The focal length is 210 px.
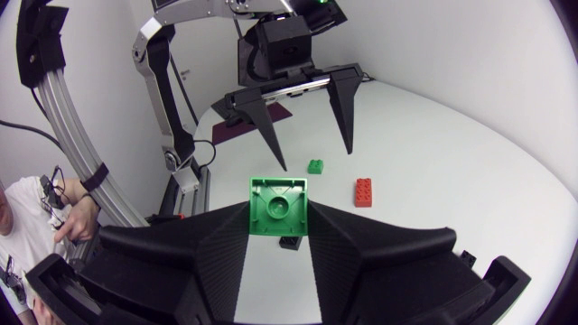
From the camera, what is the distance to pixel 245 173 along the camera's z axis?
56.3cm

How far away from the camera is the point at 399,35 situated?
2.225ft

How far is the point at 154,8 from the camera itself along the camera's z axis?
1.93m

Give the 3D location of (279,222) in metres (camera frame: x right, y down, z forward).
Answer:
(-0.001, 0.039, 0.109)

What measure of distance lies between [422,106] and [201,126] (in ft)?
3.43

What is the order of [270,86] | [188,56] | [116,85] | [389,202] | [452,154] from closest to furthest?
[270,86]
[389,202]
[452,154]
[116,85]
[188,56]

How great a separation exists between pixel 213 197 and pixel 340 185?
1.042 feet

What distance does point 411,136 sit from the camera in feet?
1.64

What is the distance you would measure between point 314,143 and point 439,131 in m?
0.40

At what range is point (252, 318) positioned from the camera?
23.1 centimetres

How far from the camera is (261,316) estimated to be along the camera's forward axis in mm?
232

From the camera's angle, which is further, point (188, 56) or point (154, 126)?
point (188, 56)

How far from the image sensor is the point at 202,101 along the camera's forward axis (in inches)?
108.42

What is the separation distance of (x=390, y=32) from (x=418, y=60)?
192 mm

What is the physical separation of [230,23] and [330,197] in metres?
2.78

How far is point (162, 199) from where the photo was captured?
1.83m

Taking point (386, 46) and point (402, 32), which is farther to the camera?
point (386, 46)

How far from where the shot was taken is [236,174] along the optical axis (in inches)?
22.51

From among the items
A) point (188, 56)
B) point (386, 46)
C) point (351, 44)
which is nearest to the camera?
point (386, 46)

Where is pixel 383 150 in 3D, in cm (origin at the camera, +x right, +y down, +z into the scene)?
(26.5, -0.5, 48.9)

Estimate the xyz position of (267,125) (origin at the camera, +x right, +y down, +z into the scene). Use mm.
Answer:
(-14, -27, 213)

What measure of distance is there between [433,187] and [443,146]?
0.17 meters

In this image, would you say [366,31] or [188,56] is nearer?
[366,31]
